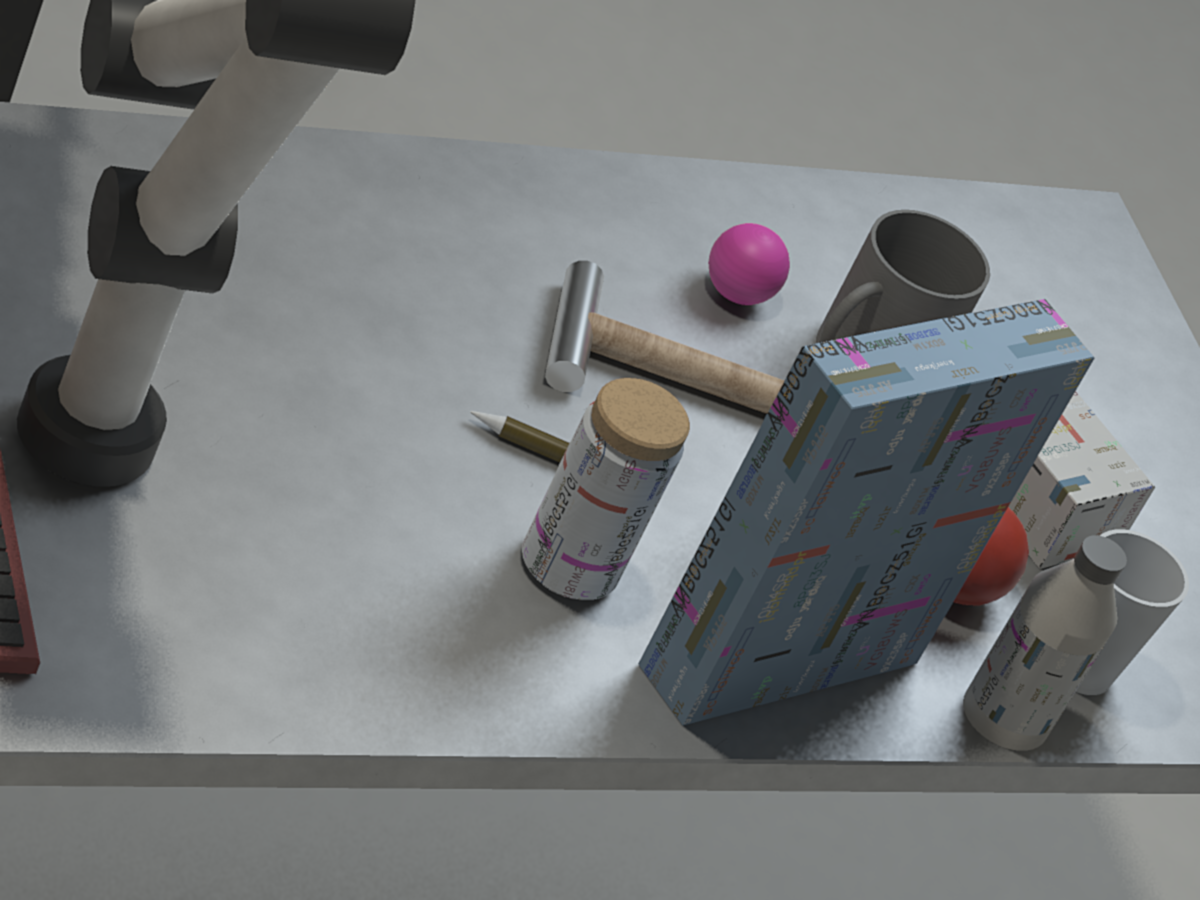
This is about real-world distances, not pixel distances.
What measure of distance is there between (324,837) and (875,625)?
1001 millimetres

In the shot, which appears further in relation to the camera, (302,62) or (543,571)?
(543,571)

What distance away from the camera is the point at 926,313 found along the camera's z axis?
9.224 ft

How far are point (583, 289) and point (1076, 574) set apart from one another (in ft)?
1.373

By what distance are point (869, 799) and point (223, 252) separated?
58.04 inches

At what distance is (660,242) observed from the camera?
2908mm

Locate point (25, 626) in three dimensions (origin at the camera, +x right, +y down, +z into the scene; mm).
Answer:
(-334, 103, 2413)

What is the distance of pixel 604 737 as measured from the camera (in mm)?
2534

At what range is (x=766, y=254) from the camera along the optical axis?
285.2cm

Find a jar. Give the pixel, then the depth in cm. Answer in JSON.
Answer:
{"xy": [606, 489], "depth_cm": 254.4}

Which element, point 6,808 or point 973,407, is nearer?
point 973,407

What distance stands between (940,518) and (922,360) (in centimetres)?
14.4

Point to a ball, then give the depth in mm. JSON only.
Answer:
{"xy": [749, 263], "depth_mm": 2849}

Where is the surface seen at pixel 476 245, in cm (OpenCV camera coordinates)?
(-8.4, -14.0, 283.4)

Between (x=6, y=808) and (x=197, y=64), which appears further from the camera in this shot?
(x=6, y=808)

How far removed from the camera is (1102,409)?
294.7 cm

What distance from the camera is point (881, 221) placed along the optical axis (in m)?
2.842

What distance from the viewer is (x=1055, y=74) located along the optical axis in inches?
186.08

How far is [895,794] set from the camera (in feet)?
12.396
